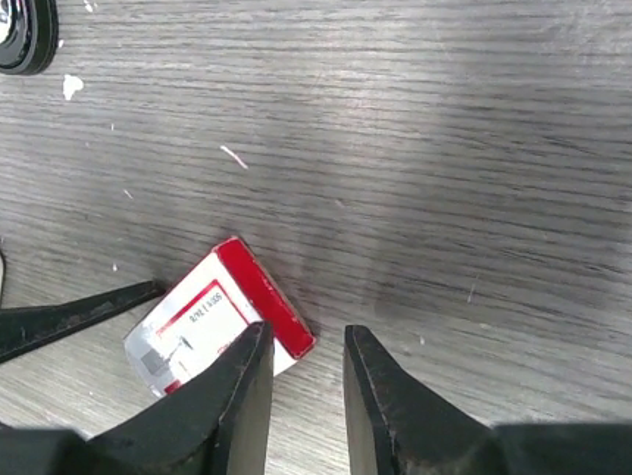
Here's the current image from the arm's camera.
Give me the range from the camera to point (33, 74). Answer in a sentence.
The estimated depth of point (33, 74) from the camera is 0.188 meters.
How far is point (554, 416) to point (77, 109)? Answer in a sentence.
The real-world distance between point (554, 416) and point (77, 109) is approximately 0.165 meters.
I want to know how far point (356, 350) is from the camera. Answer in a sentence.
Point (356, 350) has a depth from the camera of 0.118 meters.
Now determine: point (554, 416) or point (77, 109), which is farther from the camera? Answer in a sentence.
Comparing how far point (554, 416) and point (77, 109) are from the camera, the farther is point (77, 109).
Can you tell how far point (219, 212) is from the camera? Answer in a sentence.
Point (219, 212) sits 0.169 meters from the camera.
What's the distance to point (99, 130) from the camera position? Answer in a sentence.
From the lens, point (99, 130) is about 0.184 meters away.
Looking at this photo, what's the depth of point (399, 387)? Answer in a sentence.
Point (399, 387) lies at roughly 0.097 meters from the camera.
